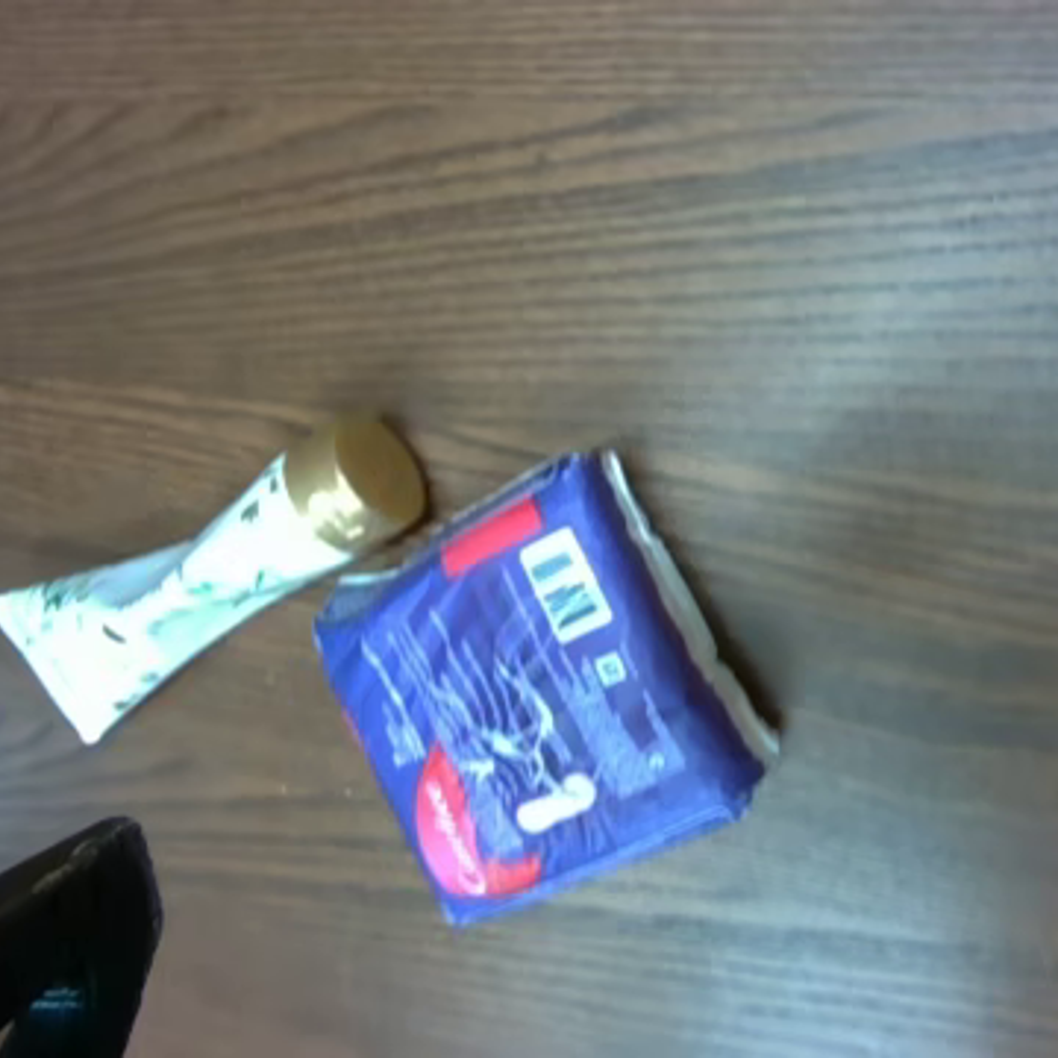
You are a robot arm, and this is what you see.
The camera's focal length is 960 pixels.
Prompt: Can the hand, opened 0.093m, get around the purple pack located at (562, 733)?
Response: nope

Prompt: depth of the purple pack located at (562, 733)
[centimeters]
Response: approx. 31.0cm

